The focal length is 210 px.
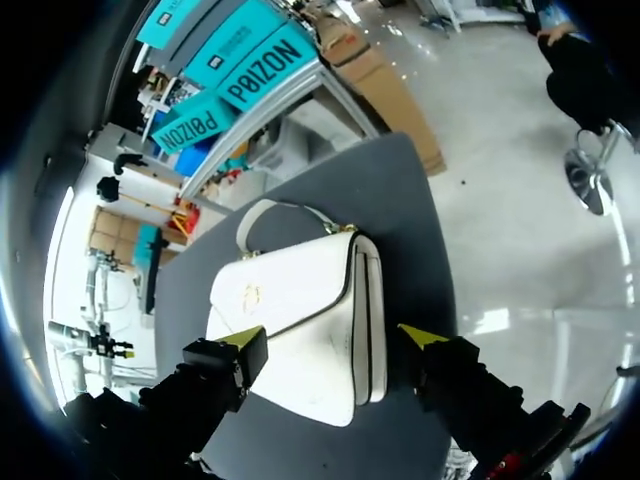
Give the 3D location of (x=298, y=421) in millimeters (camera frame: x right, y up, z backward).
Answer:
(-37, -196, -180)

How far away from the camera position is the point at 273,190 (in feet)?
1.017

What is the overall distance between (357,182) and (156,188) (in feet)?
12.853

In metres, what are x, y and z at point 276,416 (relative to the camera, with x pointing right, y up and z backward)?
(-0.069, -0.211, -0.199)

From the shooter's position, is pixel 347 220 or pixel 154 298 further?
pixel 154 298

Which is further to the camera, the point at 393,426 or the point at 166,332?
the point at 166,332

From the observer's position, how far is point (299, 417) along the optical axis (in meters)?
0.181

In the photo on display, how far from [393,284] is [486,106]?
50.82 inches

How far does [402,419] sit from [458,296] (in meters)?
0.719

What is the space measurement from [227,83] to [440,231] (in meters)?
0.775

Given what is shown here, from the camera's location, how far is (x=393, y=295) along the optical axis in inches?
6.53

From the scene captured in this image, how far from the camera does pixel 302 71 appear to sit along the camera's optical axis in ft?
1.557

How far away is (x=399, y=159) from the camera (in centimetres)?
19.4

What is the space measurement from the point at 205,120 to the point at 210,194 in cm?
235.7

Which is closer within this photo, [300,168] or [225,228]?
[225,228]

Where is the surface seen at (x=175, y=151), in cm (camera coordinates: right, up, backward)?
(-67.3, 42.1, -66.1)

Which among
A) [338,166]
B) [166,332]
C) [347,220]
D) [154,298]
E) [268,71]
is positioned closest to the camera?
[347,220]

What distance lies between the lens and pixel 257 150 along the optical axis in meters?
1.195

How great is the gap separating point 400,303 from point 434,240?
0.190 feet

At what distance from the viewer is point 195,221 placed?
9.297ft

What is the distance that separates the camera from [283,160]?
3.923ft

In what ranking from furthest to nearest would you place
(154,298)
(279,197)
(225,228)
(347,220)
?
(154,298) > (225,228) > (279,197) > (347,220)

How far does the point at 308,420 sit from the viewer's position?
17.4 cm
